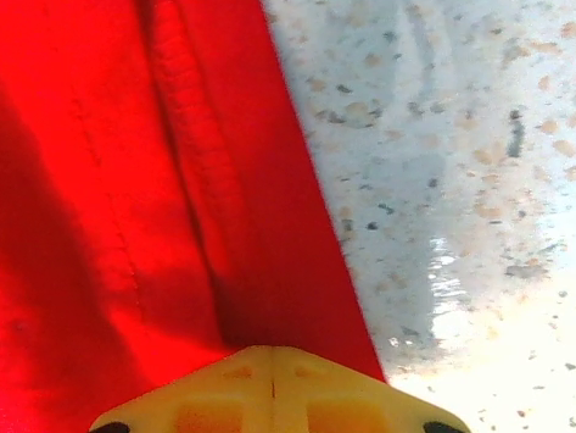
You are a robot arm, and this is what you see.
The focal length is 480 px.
Q: Say the depth of the red hem seen at (242, 203). [m] No need to be exact. Leave out the unit.
A: 0.08
Q: What is the depth value of the point at (359, 364) in m? No need to be exact. Leave out the unit.
A: 0.10
Q: For this image, determine the depth of the point at (33, 275). [m] No need to be exact. Leave out the unit.
A: 0.09
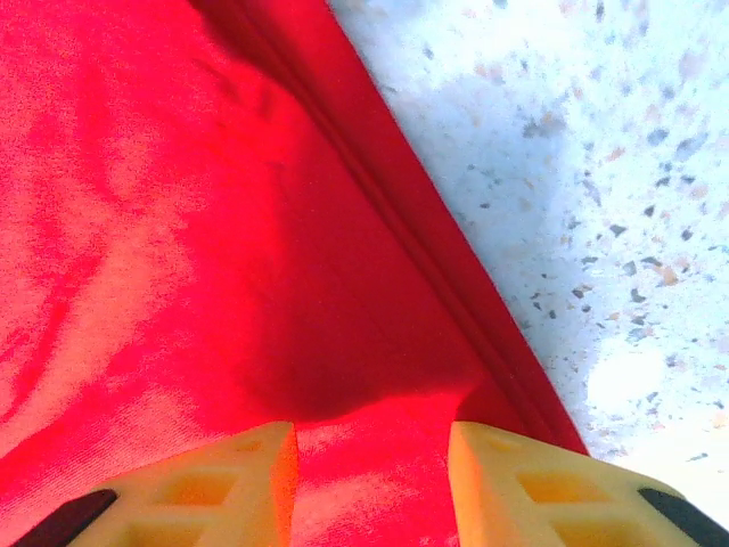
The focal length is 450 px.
Q: Say the depth of the hem seen at (428, 252). [m] No need to be exact. Leave out the unit.
A: 0.09
Q: What is the depth value of the shirt seen at (171, 228) in m? No need to be exact. Leave out the unit.
A: 0.10
Q: For this image, determine the depth of the point at (676, 291). [m] No need to be exact. Leave out the unit.
A: 0.08
